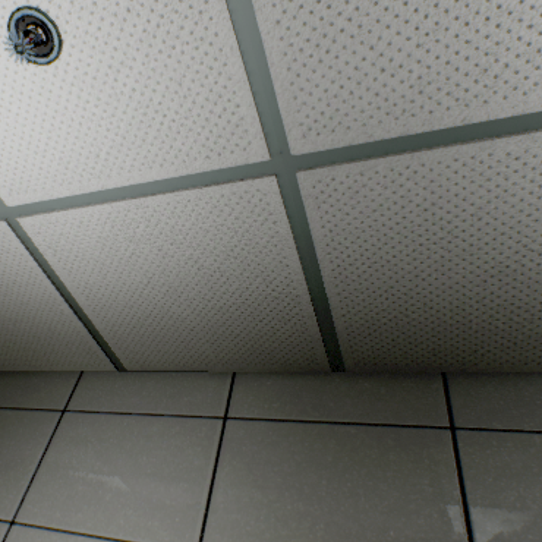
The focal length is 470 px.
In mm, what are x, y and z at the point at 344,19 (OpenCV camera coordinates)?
(151, -539, 1016)

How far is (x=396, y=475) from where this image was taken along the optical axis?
5.43ft

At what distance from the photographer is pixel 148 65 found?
1113 mm

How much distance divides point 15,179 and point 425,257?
131cm

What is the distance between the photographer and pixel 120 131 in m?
1.25

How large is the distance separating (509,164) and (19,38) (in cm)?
126

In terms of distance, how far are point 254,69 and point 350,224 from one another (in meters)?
0.53

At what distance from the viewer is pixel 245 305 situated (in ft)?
5.67

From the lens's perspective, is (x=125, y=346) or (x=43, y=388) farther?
(x=43, y=388)

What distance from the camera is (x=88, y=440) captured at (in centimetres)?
198

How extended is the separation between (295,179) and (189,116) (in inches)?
13.5

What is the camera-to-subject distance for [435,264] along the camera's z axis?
1.49 m

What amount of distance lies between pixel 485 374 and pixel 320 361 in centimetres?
57

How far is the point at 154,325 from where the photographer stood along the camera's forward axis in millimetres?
1895

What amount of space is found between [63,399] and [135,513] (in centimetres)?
73

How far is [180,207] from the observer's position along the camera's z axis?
1430 millimetres

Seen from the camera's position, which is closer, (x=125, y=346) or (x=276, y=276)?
(x=276, y=276)

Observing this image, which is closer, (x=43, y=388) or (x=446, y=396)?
(x=446, y=396)

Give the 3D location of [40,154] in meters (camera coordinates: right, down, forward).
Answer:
(-0.71, -0.36, 1.34)

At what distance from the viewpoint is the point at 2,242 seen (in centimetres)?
164

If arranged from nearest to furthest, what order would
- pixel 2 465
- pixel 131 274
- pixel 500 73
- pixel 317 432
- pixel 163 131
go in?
pixel 500 73 < pixel 163 131 < pixel 131 274 < pixel 317 432 < pixel 2 465

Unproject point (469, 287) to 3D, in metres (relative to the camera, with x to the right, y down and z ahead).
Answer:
(0.58, 0.05, 1.54)

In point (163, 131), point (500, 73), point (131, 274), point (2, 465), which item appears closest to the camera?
point (500, 73)
